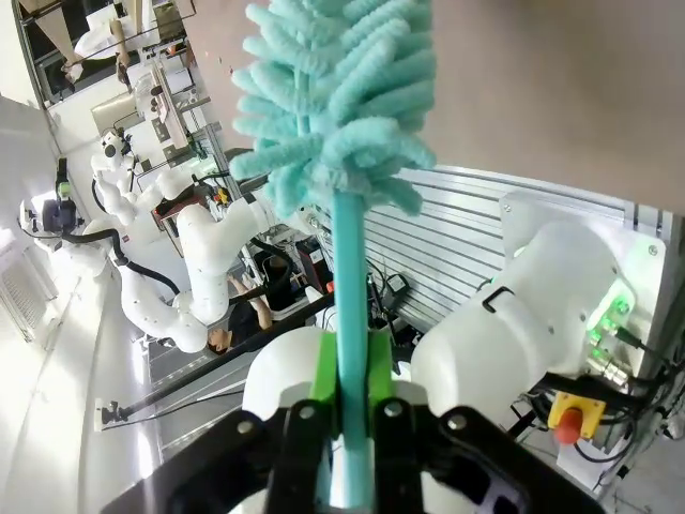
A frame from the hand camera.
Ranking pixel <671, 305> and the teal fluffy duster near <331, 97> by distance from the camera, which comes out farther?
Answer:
pixel <671, 305>
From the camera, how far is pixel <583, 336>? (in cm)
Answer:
34.5 cm
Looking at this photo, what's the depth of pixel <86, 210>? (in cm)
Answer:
537.2 cm
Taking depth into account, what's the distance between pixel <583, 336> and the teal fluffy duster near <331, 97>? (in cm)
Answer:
37.1 cm
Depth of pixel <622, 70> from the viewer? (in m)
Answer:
0.162 m
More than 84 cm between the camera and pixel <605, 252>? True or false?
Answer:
false
